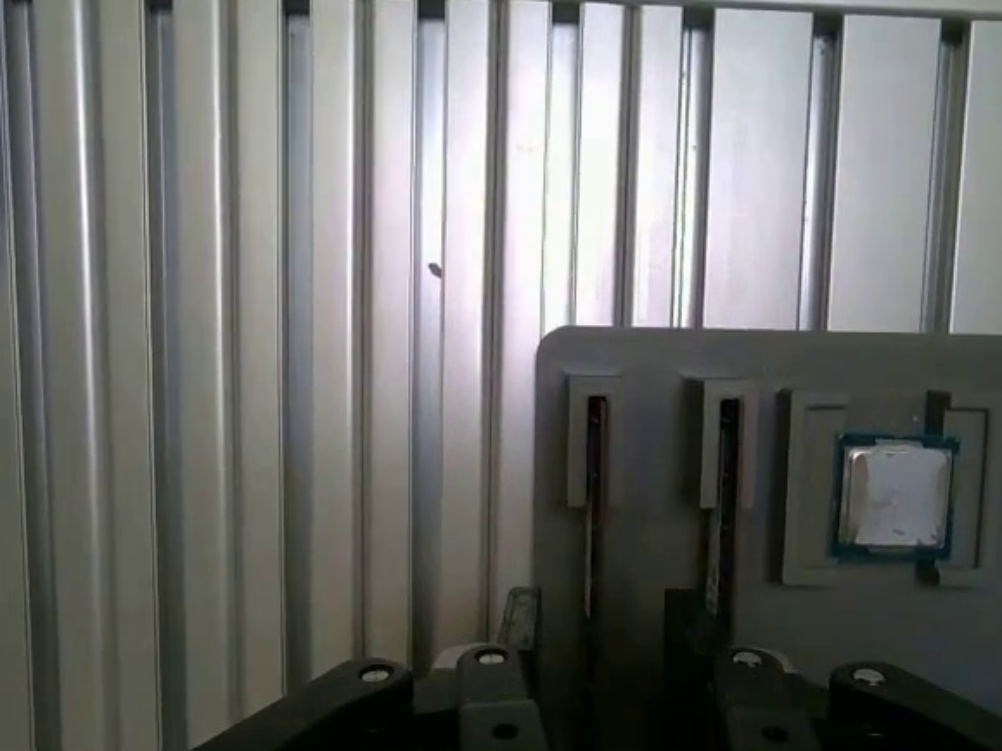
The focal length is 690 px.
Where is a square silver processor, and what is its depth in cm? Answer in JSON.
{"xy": [893, 480], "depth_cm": 19.7}
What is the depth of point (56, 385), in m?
0.210
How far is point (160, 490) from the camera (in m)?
0.214
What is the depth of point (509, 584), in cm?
21.3
